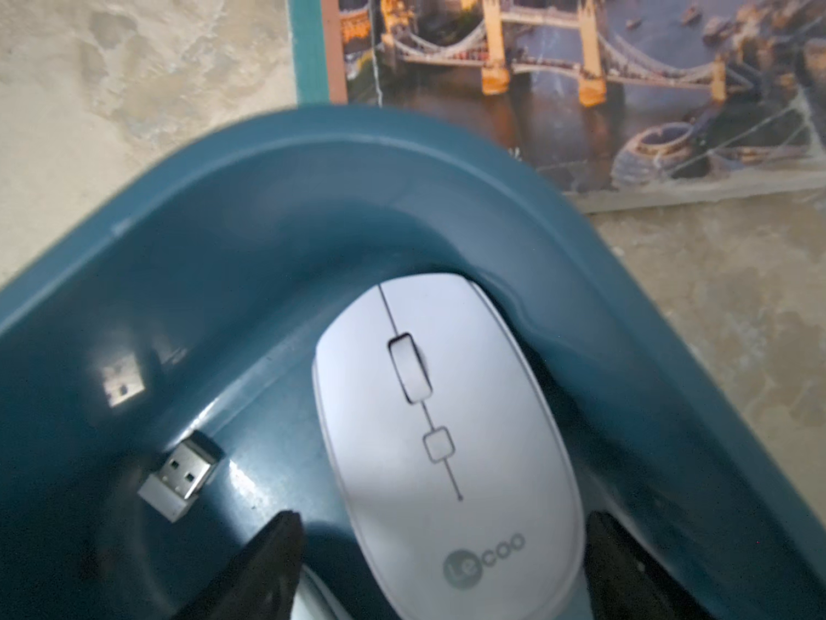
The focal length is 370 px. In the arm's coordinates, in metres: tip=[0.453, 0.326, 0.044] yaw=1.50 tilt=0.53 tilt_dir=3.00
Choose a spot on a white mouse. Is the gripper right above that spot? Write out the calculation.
White mouse: pixel (448, 456)
Where the gripper would land: (445, 536)
Gap right in the picture ≈ 0.001 m
Gap up in the picture ≈ 0.020 m
Picture right, in the arm's axes = (cos(yaw), sin(yaw)) = (cos(1.50), sin(1.50)) = (0.071, 0.997)
Picture up, in the arm's axes = (-sin(yaw), cos(yaw)) = (-0.997, 0.071)
Move = gap right * picture right + gap up * picture up = 0.001 * (0.071, 0.997) + 0.020 * (-0.997, 0.071) = (-0.020, 0.002) m
Target = tip + move = (0.453, 0.326) + (-0.020, 0.002) = (0.433, 0.328) m
Distance to move = sqrt((-0.020)^2 + 0.002^2) = 0.02010 m
Lined up (within 0.02 m)? 0.02010 >= 0.02, so no
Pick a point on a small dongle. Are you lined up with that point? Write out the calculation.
Small dongle: pixel (183, 476)
Where the gripper would land: (445, 536)
Gap right in the picture ≈ -0.081 m
Gap up in the picture ≈ 0.007 m
Picture right, in the arm's axes = (cos(yaw), sin(yaw)) = (cos(1.50), sin(1.50)) = (0.071, 0.997)
Picture up, in the arm's axes = (-sin(yaw), cos(yaw)) = (-0.997, 0.071)
Move = gap right * picture right + gap up * picture up = -0.081 * (0.071, 0.997) + 0.007 * (-0.997, 0.071) = (-0.013, -0.080) m
Target = tip + move = (0.453, 0.326) + (-0.013, -0.080) = (0.440, 0.246) m
Distance to move = sqrt((-0.013)^2 + (-0.080)^2) = 0.081 m
Lined up (within 0.02 m)? 0.081 >= 0.02, so no
